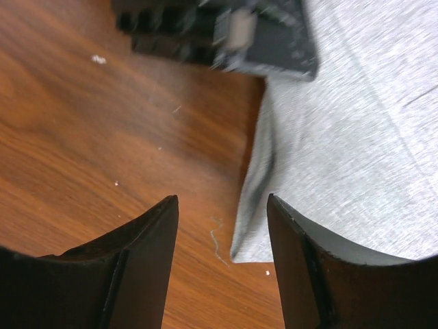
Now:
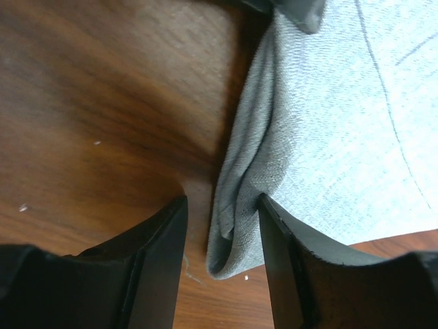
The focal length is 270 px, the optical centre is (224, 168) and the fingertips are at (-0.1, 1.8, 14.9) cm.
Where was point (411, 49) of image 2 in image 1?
[426, 90]
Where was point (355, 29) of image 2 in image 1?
[355, 76]
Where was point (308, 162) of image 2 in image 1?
[317, 180]
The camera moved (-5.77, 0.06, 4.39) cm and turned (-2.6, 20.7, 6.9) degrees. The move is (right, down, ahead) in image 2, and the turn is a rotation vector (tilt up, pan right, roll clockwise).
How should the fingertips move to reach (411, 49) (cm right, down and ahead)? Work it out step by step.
Match in image 1: (426, 90)
Lens distortion: small
Without the rotation = (426, 90) rotated by (2.6, -20.7, -6.9) degrees = (295, 76)
Shift in x = 295 - 411 = -116 px
Pixels from centre = 295 - 224 = 71 px
Depth = (focal length × move right - pixels from centre × move ahead) / shift = (270 × (-5.77) - 71 × 4.39) / (-116) = (-1557.9 - 311.69) / (-116) = -1869.59 / (-116) = 16.1 cm
Right of the camera ≈ 11.3 cm
Down from the camera ≈ -7.2 cm
Offset = (right, down, depth) - fingertips = (11.3, -7.2, 16.1) - (-0.1, 1.8, 14.9) = (11.4, -9.0, 1.2) cm
Is that point where the fingertips would close? no
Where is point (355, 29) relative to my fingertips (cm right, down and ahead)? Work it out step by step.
Match in image 1: (355, 76)
Lens distortion: small
Without the rotation = (355, 76) rotated by (2.6, -20.7, -6.9) degrees = (238, 63)
Shift in x = 238 - 355 = -117 px
Pixels from centre = 238 - 224 = 14 px
Depth = (focal length × move right - pixels from centre × move ahead) / shift = (270 × (-5.77) - 14 × 4.39) / (-117) = (-1557.9 - 61.46) / (-117) = -1619.36 / (-117) = 13.8 cm
Right of the camera = (x - centre x) × depth / focal length = (355 - 224) × 13.8 / 270 = 6.7 cm
Down from the camera = (y - centre y) × depth / focal length = (29 - 168) × 13.8 / 270 = -7.1 cm
Offset = (right, down, depth) - fingertips = (6.7, -7.1, 13.8) - (-0.1, 1.8, 14.9) = (6.8, -8.9, -1.1) cm
Is that point where the fingertips would close? no
